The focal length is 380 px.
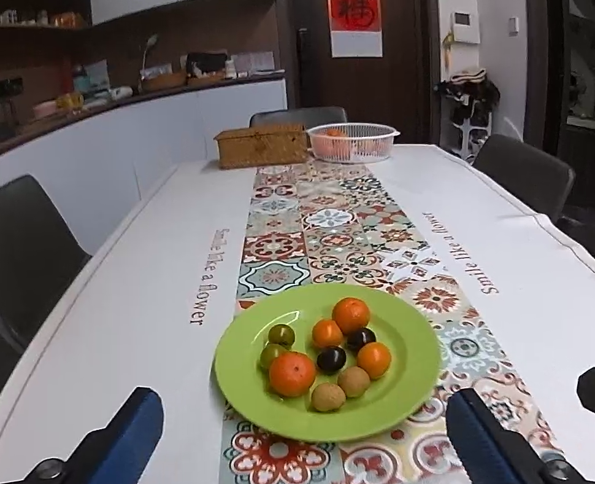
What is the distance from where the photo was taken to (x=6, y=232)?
81.6 centimetres

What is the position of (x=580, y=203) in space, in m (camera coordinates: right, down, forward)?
(1.742, -0.297, 1.854)

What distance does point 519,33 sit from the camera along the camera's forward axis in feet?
5.090

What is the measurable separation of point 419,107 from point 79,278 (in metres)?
2.380

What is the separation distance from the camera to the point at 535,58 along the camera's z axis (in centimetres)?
149.8

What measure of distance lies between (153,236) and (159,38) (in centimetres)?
181.3

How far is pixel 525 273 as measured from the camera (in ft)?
1.576

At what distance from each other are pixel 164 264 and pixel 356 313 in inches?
13.70

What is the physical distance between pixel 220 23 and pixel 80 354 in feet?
6.883

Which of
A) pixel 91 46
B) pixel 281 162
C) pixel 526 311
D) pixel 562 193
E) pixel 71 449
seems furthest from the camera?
pixel 91 46

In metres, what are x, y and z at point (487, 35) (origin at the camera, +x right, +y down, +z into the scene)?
(1.156, -1.321, 1.880)

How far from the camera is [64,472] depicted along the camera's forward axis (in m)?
0.064

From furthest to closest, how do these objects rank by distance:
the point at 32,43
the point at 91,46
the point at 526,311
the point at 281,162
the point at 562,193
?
the point at 91,46 → the point at 32,43 → the point at 281,162 → the point at 562,193 → the point at 526,311

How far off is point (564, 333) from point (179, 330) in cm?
46.6

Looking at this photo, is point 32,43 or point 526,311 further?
point 32,43

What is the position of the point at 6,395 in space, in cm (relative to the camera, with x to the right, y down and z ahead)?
(-35.4, 16.9, 32.5)

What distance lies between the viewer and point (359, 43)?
7.219ft

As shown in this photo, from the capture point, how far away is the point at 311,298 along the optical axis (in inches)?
17.21

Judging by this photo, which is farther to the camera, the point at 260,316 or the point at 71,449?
the point at 260,316

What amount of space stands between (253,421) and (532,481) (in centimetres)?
25.5

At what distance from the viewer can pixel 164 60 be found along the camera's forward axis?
1987 millimetres

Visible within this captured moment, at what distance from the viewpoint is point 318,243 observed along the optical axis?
0.601 m
